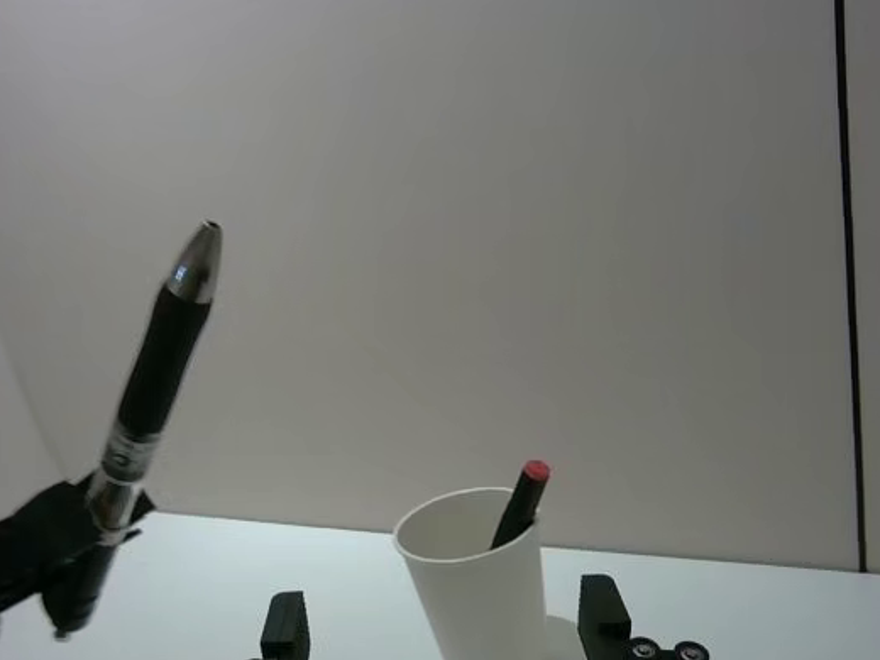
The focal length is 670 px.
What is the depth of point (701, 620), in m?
0.432
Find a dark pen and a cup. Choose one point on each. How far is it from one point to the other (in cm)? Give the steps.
Dark pen: at (181, 308), depth ≈ 14.1 cm
Cup: at (483, 593), depth ≈ 36.2 cm
Gap in the image plane ≈ 14.7 cm
Depth gap = 36.2 - 14.1 = 22.1 cm
Total distance = sqrt(gap in the image plane^2 + depth gap^2) = sqrt(14.7^2 + 22.1^2) = 26.5 cm
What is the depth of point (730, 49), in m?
0.370
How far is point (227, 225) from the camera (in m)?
0.606
